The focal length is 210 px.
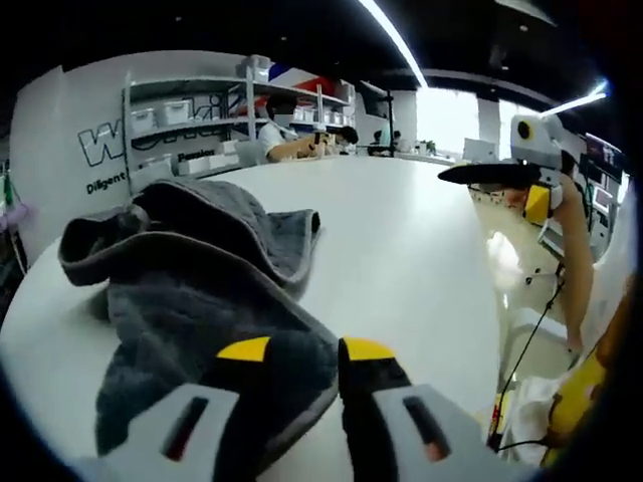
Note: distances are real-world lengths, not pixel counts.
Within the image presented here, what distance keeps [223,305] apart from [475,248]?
1.034 ft

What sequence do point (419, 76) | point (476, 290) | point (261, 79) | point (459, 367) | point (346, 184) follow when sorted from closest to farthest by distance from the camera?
point (459, 367) < point (476, 290) < point (346, 184) < point (261, 79) < point (419, 76)

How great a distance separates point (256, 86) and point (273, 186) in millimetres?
2734

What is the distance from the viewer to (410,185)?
0.608 meters

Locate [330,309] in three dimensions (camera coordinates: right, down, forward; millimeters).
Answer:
(11, 56, 170)

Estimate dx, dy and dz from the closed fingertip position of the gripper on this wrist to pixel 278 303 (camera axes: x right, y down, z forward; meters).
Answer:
(-0.025, -0.006, 0.024)

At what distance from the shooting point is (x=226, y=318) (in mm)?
131

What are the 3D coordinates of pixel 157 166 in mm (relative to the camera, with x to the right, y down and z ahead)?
(-1163, -559, 1148)

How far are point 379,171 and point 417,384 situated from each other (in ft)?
2.943

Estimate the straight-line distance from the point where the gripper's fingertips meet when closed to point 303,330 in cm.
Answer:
1.7

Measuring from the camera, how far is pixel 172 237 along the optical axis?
0.447 ft

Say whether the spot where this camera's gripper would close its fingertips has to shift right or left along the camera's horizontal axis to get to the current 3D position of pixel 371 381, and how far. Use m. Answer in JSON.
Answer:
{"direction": "right", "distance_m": 0.024}

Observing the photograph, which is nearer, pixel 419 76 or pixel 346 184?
pixel 346 184

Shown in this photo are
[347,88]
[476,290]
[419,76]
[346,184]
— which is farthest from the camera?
[347,88]

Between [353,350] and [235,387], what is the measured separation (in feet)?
0.189

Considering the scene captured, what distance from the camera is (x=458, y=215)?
0.363 meters

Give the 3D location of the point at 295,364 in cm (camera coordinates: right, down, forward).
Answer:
(-1.2, 7.1, 11.0)

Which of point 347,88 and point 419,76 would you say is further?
point 347,88

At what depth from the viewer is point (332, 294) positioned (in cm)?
18.7

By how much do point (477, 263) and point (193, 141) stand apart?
2.822m

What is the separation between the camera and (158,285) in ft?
0.411

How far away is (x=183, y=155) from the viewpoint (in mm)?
2002

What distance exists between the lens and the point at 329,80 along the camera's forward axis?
12.751ft

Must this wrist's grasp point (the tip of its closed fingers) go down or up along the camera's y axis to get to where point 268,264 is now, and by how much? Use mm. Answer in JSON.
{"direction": "up", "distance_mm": 33}

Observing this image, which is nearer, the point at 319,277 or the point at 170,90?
the point at 319,277

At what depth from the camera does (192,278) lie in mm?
139

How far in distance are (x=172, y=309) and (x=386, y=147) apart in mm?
2351
